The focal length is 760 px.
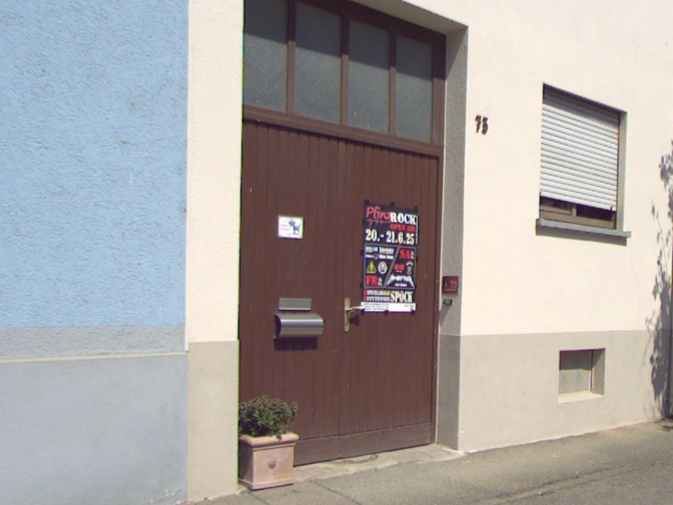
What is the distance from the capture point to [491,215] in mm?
6601

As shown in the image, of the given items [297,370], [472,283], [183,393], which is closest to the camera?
[183,393]

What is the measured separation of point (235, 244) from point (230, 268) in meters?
0.33

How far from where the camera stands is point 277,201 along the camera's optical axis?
5525 mm

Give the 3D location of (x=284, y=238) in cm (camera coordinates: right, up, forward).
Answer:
(-37, 9, 557)

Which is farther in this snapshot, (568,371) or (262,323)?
(568,371)

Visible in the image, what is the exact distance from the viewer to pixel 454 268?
6.49 metres

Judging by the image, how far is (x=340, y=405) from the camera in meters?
5.87

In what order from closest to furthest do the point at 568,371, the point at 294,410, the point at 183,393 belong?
the point at 183,393
the point at 294,410
the point at 568,371

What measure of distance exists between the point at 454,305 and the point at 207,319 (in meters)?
2.41

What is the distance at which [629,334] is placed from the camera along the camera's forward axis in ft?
25.9

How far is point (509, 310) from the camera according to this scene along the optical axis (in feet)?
22.1

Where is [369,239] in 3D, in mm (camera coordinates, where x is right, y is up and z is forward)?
(273, 98, 6060)

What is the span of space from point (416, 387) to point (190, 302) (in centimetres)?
234

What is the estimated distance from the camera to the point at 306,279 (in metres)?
5.71

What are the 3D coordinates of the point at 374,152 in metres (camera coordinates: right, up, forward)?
(0.32, 0.77, 6.11)

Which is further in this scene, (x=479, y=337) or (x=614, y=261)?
(x=614, y=261)

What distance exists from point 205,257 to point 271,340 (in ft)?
2.92

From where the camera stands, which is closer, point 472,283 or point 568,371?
point 472,283

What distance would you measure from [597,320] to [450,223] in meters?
2.19

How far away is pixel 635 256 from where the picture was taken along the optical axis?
26.2 ft

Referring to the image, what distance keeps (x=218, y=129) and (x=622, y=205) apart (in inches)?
191

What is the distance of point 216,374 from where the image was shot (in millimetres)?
4909
